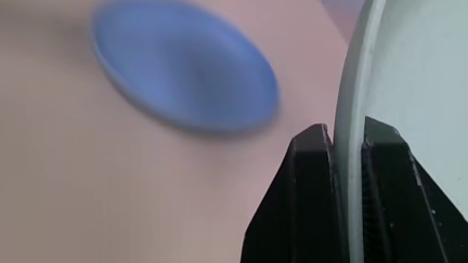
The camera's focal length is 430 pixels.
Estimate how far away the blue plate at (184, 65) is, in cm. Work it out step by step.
Actual size ≈ 19.9 cm
Edges: (93, 19), (276, 111)
Size in pixels = sqrt((276 - 93)^2 + (111 - 19)^2) = 205 px
Distance from the camera = focal length * actual size / size in pixels = 430 * 19.9 / 205 = 41.7 cm
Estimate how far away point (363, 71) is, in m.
0.080
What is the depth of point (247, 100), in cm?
45.2
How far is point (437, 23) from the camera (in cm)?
13.6
